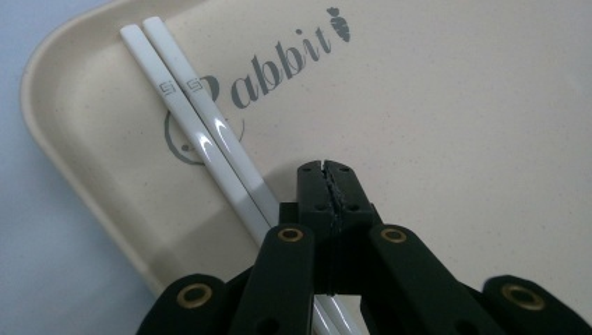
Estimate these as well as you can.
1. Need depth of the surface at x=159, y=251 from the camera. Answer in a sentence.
The depth is 0.100 meters.
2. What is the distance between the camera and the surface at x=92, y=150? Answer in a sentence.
That's 0.107 meters.
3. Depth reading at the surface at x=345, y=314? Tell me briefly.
0.089 meters or so.
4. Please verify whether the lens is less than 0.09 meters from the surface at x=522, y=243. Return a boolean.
false
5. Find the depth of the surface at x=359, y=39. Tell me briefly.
Estimated at 0.148 meters.
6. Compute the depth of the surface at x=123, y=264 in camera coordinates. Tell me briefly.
Looks like 0.100 meters.
